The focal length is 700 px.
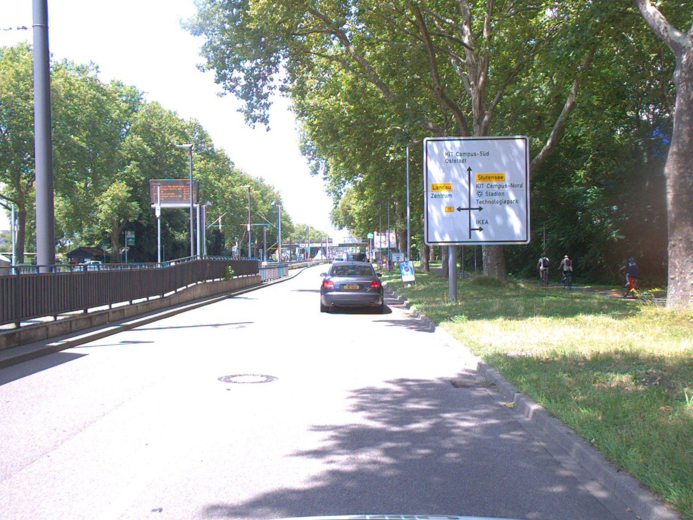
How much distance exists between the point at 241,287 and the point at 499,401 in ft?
84.0

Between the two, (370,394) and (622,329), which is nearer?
(370,394)

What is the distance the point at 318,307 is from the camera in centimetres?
2284

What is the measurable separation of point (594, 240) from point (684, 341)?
1358 inches

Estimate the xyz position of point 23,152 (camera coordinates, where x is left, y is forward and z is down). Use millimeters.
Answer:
(22905, 50288, -7261)

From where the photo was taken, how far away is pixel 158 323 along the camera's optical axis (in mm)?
16735

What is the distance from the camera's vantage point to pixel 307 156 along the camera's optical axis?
75.8 meters

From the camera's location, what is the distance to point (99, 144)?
6315cm

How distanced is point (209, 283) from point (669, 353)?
1929 cm

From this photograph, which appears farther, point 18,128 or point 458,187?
point 18,128

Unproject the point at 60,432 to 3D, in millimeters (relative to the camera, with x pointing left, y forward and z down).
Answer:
(2576, 6393, 1479)

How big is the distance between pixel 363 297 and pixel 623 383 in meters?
12.0

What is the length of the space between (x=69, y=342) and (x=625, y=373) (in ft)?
29.0

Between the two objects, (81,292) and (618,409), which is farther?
(81,292)

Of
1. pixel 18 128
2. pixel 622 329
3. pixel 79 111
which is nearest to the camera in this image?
pixel 622 329

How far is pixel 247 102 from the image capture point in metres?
30.2

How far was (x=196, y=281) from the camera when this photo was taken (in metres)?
23.9

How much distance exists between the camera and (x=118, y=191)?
256 ft

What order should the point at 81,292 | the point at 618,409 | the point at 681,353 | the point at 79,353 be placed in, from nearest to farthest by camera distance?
the point at 618,409
the point at 681,353
the point at 79,353
the point at 81,292

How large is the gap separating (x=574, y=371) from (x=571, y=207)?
39669 mm

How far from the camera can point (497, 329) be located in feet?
42.0

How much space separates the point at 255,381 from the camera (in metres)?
9.13

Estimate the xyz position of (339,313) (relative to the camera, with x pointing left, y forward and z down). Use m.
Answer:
(0.19, 19.92, 1.47)
